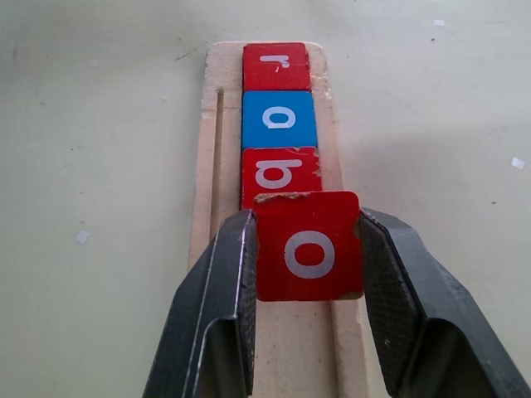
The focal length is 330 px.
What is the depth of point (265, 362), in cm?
11.1
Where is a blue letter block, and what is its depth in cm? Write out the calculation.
Position in the image: (279, 118)
Edge pixels: (242, 120), (314, 120)
Apparent size = 314 - 242 = 72 px
Physical size ≈ 3.2 cm
Distance = focal length × physical size / apparent size = 330 × 3.2 / 72 = 14.7 cm
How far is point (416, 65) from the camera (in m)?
0.175
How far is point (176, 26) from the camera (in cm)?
18.7
